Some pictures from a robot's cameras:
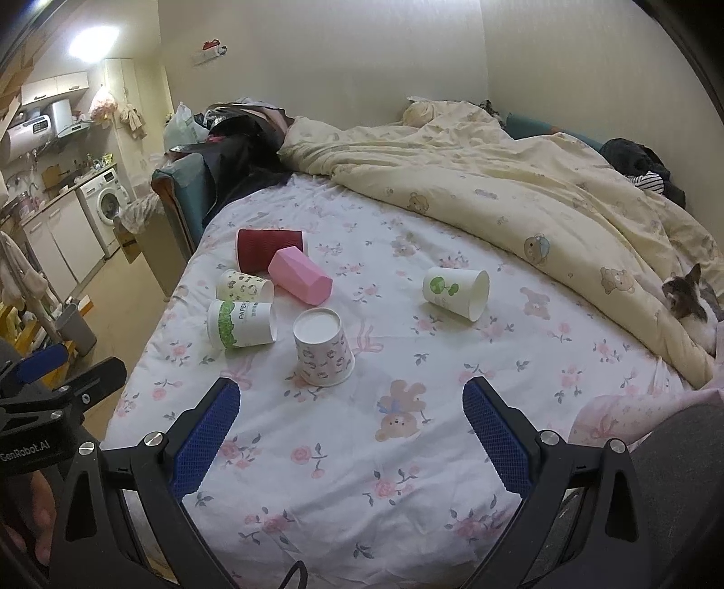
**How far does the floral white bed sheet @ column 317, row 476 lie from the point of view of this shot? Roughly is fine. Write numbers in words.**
twenty-two centimetres

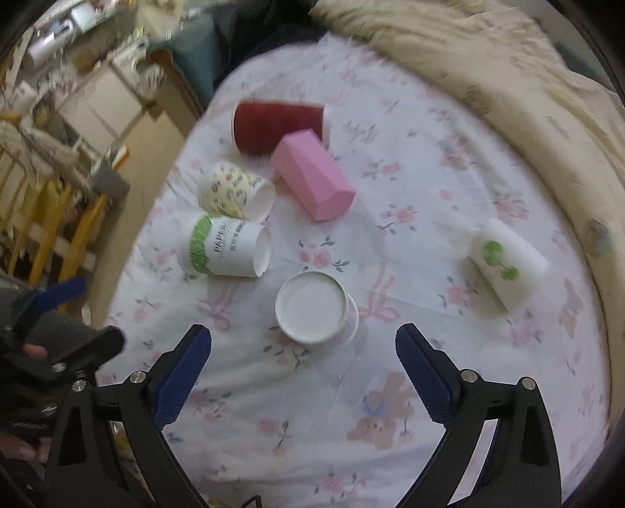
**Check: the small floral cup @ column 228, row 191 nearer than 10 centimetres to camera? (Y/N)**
N

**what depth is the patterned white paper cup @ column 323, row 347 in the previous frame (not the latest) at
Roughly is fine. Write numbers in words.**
twenty-eight centimetres

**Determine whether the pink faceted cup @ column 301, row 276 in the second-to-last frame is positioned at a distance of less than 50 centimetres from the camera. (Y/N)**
Y

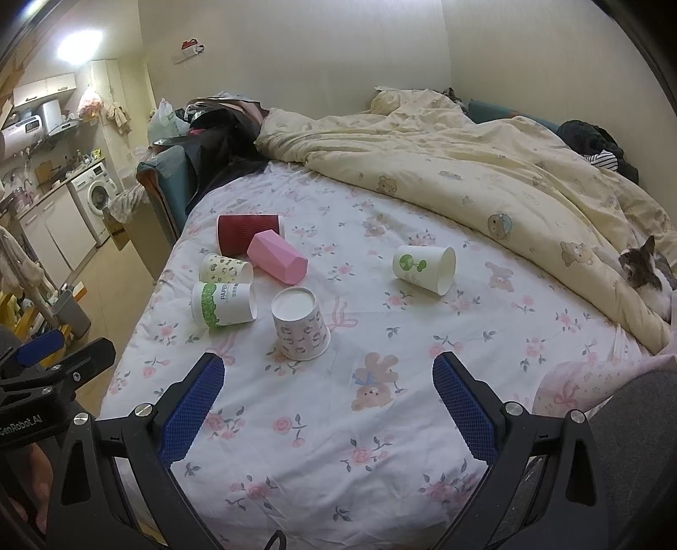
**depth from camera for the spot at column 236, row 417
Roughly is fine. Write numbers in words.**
twenty-five centimetres

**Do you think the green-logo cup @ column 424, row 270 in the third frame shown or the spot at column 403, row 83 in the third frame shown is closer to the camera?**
the green-logo cup @ column 424, row 270 in the third frame shown

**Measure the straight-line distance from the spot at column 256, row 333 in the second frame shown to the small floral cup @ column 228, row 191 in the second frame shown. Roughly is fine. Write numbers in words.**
fifteen centimetres

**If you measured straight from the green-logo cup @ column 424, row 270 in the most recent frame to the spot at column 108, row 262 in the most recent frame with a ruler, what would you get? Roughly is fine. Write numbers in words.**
two hundred thirty-eight centimetres

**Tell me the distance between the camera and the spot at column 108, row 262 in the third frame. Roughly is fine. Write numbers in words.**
one hundred sixty-three centimetres

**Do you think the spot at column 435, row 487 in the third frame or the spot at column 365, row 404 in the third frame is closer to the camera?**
the spot at column 435, row 487 in the third frame

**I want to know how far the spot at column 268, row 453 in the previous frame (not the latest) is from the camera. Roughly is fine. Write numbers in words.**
seventeen centimetres

